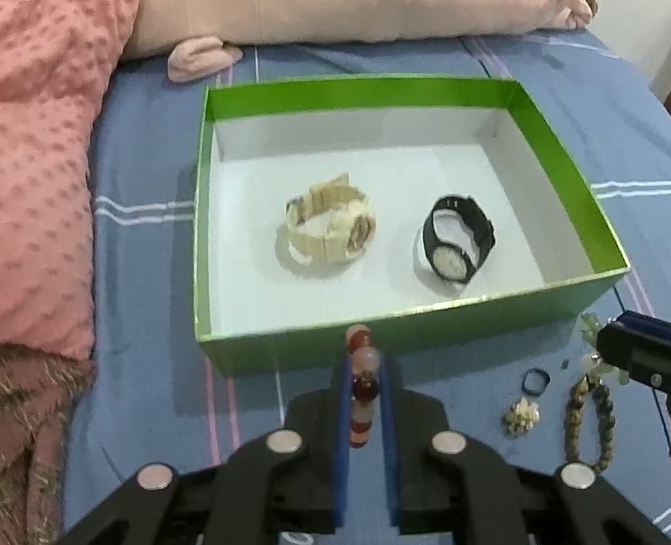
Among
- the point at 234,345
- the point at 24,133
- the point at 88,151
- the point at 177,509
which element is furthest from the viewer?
the point at 88,151

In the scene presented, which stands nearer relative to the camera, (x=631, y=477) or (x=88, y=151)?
(x=631, y=477)

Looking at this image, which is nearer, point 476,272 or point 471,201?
point 476,272

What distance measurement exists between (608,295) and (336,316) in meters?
0.23

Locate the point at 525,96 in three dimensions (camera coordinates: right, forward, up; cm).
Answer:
(16.7, 32.0, 15.5)

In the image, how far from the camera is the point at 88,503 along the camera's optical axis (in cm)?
20.9

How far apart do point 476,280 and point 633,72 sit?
56.3cm

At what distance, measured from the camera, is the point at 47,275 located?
0.729 feet

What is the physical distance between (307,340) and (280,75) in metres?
0.32

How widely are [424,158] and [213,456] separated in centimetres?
29.8

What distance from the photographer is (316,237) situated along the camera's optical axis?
27.8 cm

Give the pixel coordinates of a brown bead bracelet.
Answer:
(591, 422)

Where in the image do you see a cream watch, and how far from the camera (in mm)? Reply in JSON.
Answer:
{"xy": [329, 230], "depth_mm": 278}

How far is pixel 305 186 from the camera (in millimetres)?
341

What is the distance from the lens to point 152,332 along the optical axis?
274 millimetres

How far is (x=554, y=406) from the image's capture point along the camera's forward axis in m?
0.26

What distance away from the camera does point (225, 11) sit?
1.257ft

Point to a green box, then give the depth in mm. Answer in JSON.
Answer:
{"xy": [295, 350], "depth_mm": 231}

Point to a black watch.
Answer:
[456,247]

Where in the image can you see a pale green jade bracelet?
(593,329)

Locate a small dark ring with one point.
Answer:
(533,382)

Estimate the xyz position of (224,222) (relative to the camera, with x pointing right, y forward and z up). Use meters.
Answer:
(-0.087, 0.320, 0.038)

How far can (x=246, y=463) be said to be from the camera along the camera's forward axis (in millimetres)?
73
